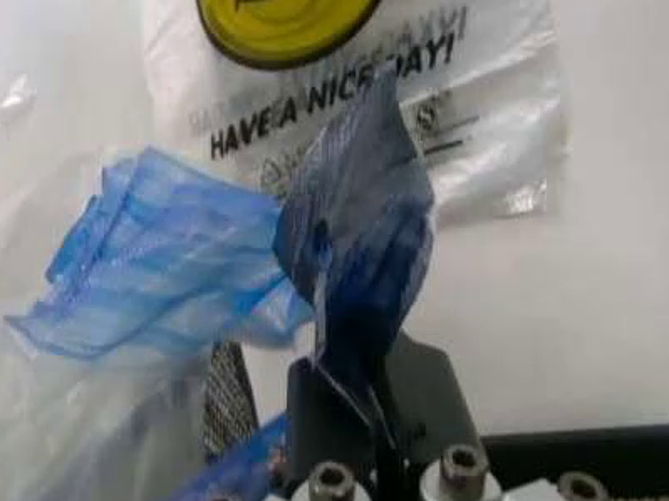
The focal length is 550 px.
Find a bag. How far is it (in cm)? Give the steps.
Location: (250, 10)
Opposite edges: (146, 75), (557, 75)
Apparent size = 557 - 146 = 411 px
True size: about 33.1 cm
Distance from the camera = focal length * true size / apparent size = 550 * 33.1 / 411 = 44.3 cm
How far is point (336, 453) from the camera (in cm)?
10.0
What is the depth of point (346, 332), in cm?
10.9
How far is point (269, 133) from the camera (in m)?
0.43
